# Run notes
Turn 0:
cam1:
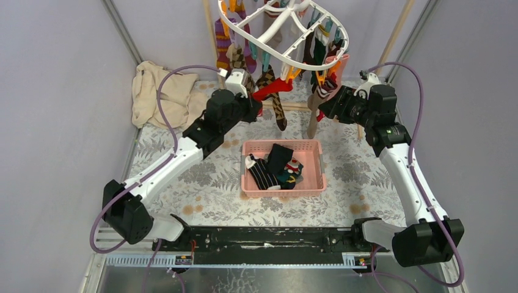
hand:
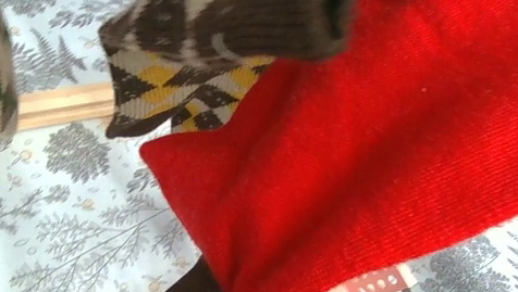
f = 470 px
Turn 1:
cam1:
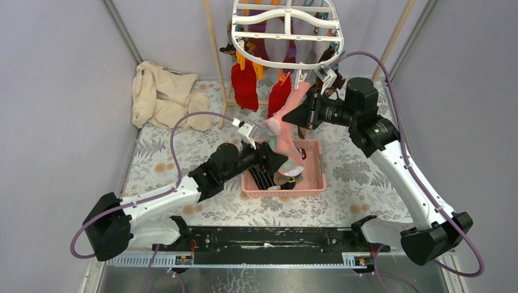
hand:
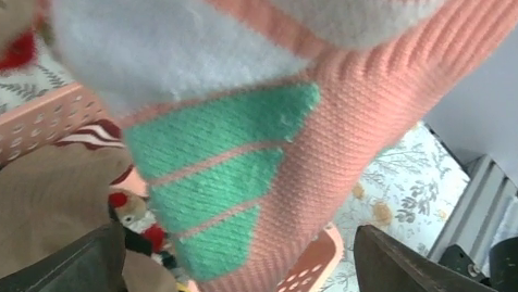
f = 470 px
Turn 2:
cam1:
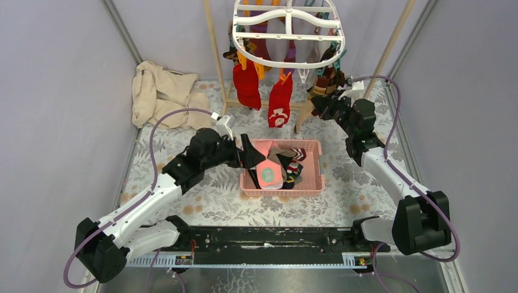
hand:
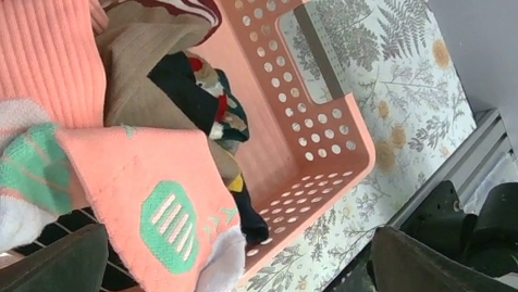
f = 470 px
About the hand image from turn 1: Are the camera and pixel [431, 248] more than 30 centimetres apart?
Yes.
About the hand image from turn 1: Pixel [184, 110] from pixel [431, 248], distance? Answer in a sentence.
The distance is about 50.5 centimetres.
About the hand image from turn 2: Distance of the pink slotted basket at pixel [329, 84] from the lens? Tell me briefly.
Looks like 39.0 centimetres.
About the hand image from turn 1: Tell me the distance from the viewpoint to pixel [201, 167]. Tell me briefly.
Somewhere near 9.3 centimetres.
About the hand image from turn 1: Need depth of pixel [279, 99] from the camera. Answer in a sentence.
I'd estimate 8.7 centimetres.
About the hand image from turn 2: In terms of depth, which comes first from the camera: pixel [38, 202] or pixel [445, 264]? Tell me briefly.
Pixel [445, 264], by the look of it.
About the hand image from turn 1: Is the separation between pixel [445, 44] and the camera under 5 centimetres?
No.
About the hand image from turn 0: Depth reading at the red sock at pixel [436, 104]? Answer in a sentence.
It's 7.7 centimetres away.
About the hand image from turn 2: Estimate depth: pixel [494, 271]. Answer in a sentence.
It's 44.1 centimetres away.
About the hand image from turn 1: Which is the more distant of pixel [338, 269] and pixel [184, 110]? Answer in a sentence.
Pixel [338, 269] sits farther back.
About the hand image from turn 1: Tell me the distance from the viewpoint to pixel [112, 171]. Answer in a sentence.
I'd estimate 30.1 centimetres.
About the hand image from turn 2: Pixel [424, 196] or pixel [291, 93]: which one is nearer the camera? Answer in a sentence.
It looks like pixel [291, 93] is nearer.
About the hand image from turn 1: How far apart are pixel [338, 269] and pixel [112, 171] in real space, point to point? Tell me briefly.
Best guess: 24.6 centimetres.
